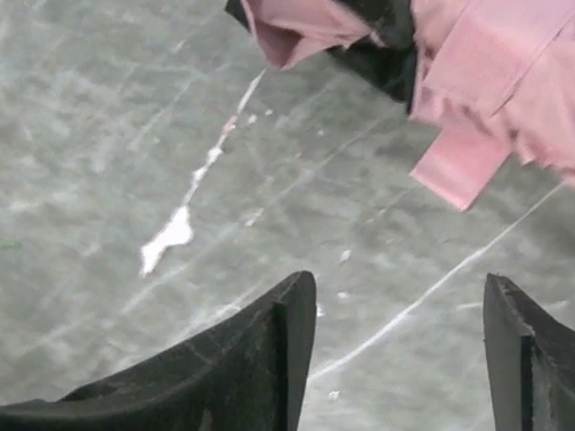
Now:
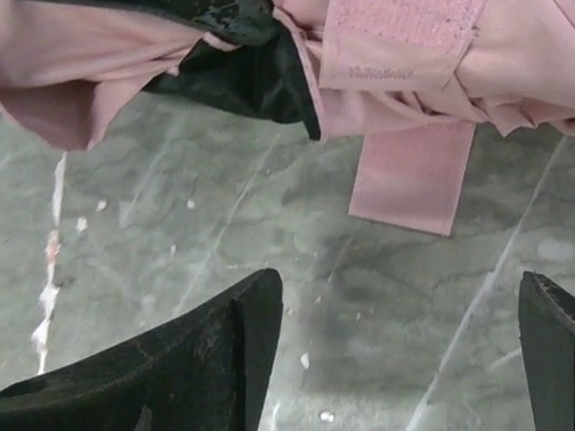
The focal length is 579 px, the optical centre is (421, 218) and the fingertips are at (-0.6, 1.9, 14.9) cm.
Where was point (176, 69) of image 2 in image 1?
[348, 46]
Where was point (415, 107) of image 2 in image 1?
[474, 121]
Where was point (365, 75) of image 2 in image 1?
[450, 89]
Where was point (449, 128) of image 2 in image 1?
[493, 146]
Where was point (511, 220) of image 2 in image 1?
[510, 220]
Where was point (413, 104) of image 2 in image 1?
[473, 118]
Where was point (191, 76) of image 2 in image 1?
[354, 52]
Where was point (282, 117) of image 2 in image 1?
[395, 97]
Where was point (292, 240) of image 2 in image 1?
[370, 178]
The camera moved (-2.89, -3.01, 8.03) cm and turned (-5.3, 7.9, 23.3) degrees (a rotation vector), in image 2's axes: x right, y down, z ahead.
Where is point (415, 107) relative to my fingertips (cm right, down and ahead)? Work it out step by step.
Match in image 1: (474, 121)
Lens distortion: small
With the camera's turn undone = (474, 121) rotated by (5.3, -7.9, -23.3) degrees = (342, 69)
Shift in x = 342 − 415 = -73 px
Pixels from centre = 342 − 421 = -79 px
Depth = (focal length × move right − pixels from centre × move ahead) / shift = (579 × (-2.89) − (-79) × 8.03) / (-73) = (-1673.31 − (-634.37)) / (-73) = -1038.94 / (-73) = 14.2 cm
Right of the camera = (x − centre x) × depth / focal length = (415 − 421) × 14.2 / 579 = -0.1 cm
Down from the camera = (y − centre y) × depth / focal length = (107 − 218) × 14.2 / 579 = -2.7 cm
Offset = (right, down, depth) − fingertips = (-0.1, -2.7, 14.2) − (-0.6, 1.9, 14.9) = (0.5, -4.6, -0.7) cm
Would the fingertips close on that exact spot? no
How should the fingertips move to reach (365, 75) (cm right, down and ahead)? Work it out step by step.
Match in image 1: (450, 89)
Lens distortion: small
With the camera's turn undone = (450, 89) rotated by (5.3, -7.9, -23.3) degrees = (305, 47)
Shift in x = 305 − 365 = -60 px
Pixels from centre = 305 − 421 = -116 px
Depth = (focal length × move right − pixels from centre × move ahead) / shift = (579 × (-2.89) − (-116) × 8.03) / (-60) = (-1673.31 − (-931.48)) / (-60) = -741.83 / (-60) = 12.4 cm
Right of the camera = (x − centre x) × depth / focal length = (365 − 421) × 12.4 / 579 = -1.2 cm
Down from the camera = (y − centre y) × depth / focal length = (75 − 218) × 12.4 / 579 = -3.1 cm
Offset = (right, down, depth) − fingertips = (-1.2, -3.1, 12.4) − (-0.6, 1.9, 14.9) = (-0.6, -5.0, -2.5) cm
Would the fingertips close on that exact spot? no
